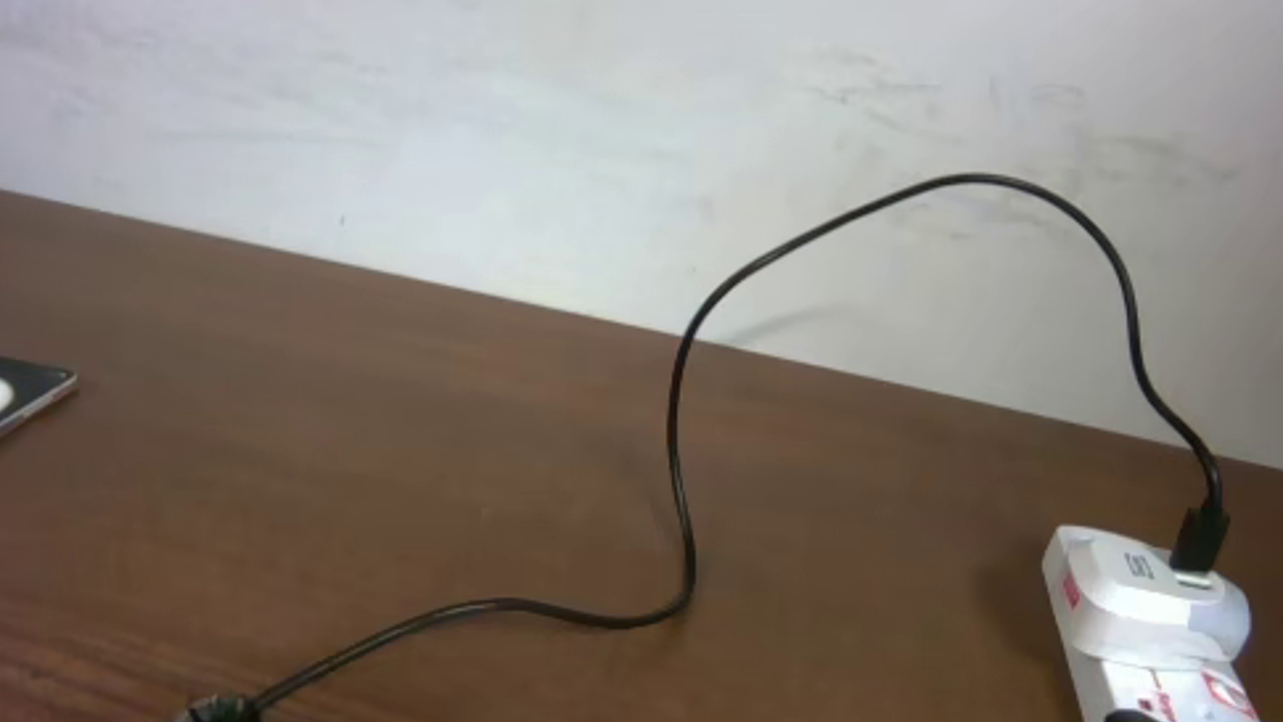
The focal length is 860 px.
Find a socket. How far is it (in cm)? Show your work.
Location: (1159, 659)
Edge pixels: (1074, 687), (1246, 641)
Size in the image = sqrt((1246 - 1074)^2 + (687 - 641)^2) = 178 px
Physical size ≈ 7.1 cm
Depth = focal length * physical size / size in the image = 860 * 7.1 / 178 = 34.3 cm
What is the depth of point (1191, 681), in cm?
33.8
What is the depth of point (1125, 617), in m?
0.340
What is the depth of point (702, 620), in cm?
37.0
